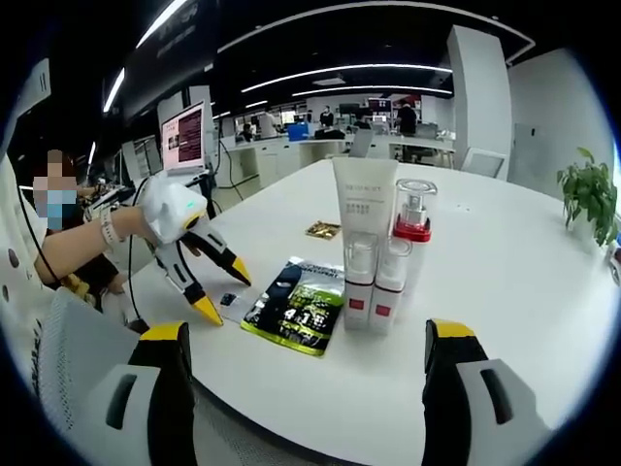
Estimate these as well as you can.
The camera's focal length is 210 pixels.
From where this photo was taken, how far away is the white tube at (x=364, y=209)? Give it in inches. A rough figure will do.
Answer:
7 inches.
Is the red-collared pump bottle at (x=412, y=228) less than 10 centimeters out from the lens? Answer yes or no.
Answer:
No.
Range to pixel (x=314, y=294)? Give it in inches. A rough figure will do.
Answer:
Around 11 inches.
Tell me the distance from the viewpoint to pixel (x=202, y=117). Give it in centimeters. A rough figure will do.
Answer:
I'd estimate 51 centimeters.
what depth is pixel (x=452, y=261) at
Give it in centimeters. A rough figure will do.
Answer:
The camera is 29 centimeters from pixel (x=452, y=261).
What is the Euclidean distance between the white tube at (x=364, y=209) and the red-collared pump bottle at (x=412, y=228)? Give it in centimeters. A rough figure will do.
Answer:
About 5 centimeters apart.
